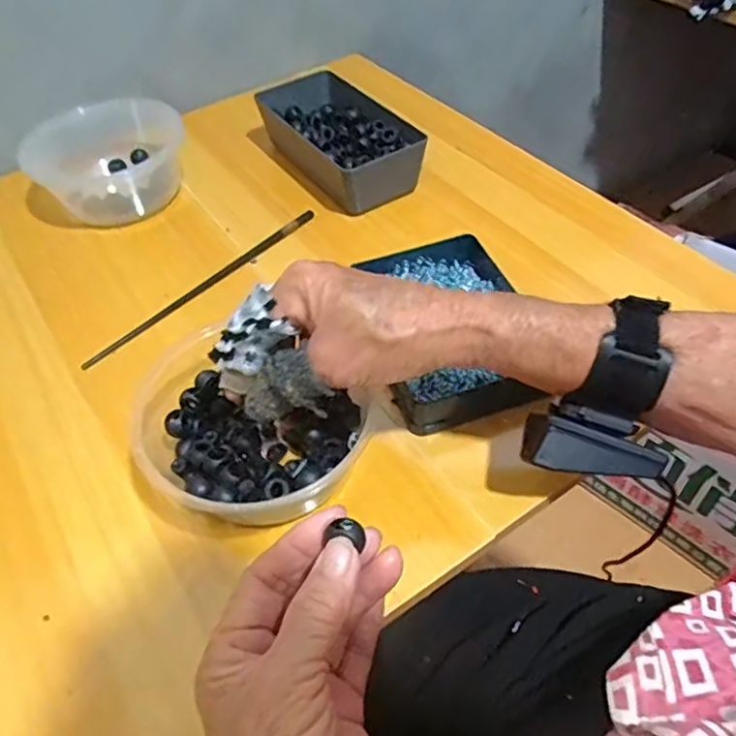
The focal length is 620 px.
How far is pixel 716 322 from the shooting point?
299mm

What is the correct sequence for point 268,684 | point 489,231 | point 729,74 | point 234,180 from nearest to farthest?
point 268,684, point 489,231, point 234,180, point 729,74

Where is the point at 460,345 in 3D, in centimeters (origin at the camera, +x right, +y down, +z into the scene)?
(4.6, -1.1, 30.7)

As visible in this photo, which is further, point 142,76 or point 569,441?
point 142,76

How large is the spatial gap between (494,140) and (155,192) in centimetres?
33.8

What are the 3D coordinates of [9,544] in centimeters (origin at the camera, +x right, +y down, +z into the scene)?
(-21.6, 10.6, 37.4)

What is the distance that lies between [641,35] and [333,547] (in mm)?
1403

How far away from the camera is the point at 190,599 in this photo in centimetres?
34.9

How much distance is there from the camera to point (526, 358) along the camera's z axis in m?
0.309

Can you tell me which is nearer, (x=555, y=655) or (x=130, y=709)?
(x=130, y=709)

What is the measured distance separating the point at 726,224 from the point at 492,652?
4.807 ft

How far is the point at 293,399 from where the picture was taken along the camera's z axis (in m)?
0.329

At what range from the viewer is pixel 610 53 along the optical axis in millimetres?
1364

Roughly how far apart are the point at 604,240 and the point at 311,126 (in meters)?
0.301

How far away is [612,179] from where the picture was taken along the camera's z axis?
1.722 m

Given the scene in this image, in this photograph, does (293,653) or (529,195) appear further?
(529,195)

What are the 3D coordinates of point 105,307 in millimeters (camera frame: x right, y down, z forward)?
(-213, -49, 506)

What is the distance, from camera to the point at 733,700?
0.883 feet

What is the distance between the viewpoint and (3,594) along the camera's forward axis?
354 millimetres

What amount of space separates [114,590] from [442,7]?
2.732 ft

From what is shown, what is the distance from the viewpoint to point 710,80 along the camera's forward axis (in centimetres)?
132.1

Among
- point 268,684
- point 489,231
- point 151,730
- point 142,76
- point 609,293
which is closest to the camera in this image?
point 268,684

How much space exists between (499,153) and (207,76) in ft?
1.167
